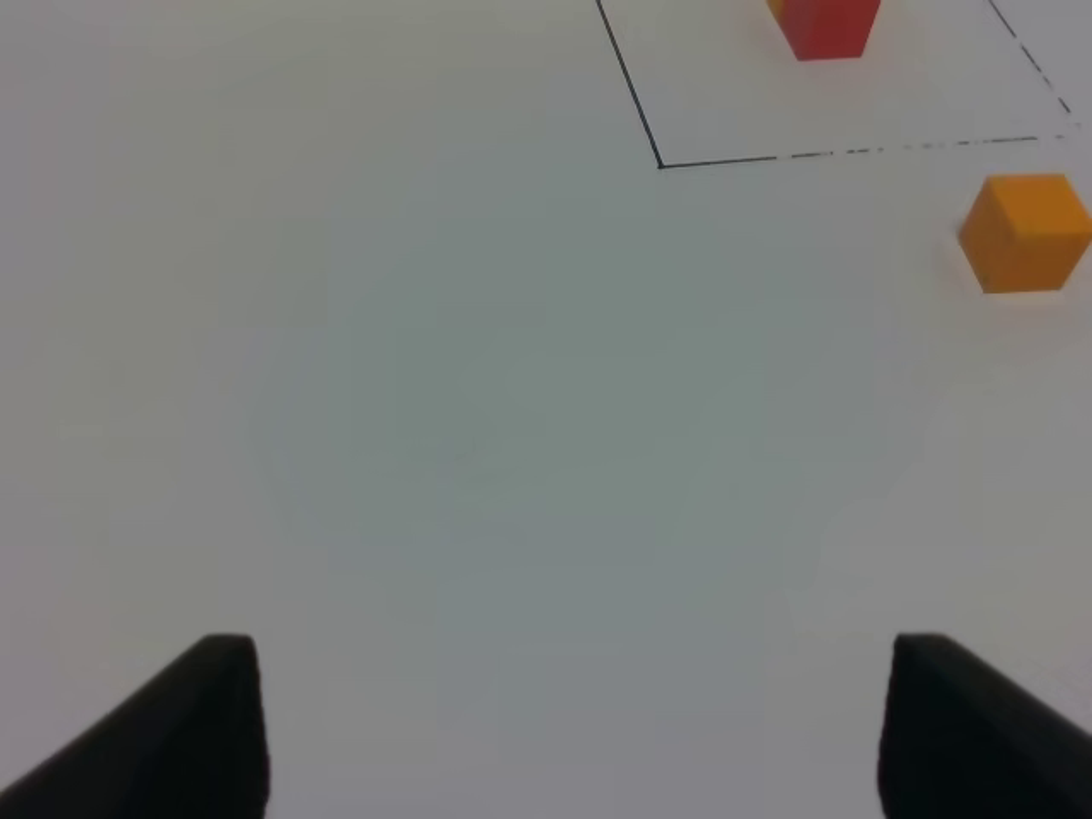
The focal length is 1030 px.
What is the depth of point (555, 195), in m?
0.493
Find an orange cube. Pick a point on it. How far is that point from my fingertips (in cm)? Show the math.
Where the fingertips would meet: at (583, 668), depth ≈ 12.4 cm
Orange cube: at (1026, 234), depth ≈ 44.1 cm
Ahead = object depth - fingertip depth = 44.1 - 12.4 = 31.7 cm
Right of the fingertips ≈ 19.5 cm
Down from the fingertips ≈ -10.7 cm
Total distance = sqrt(ahead^2 + right^2 + down^2) = sqrt(31.7^2 + 19.5^2 + (-10.7)^2) = 38.7 cm
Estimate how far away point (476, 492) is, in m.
0.387
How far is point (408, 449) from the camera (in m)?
0.396
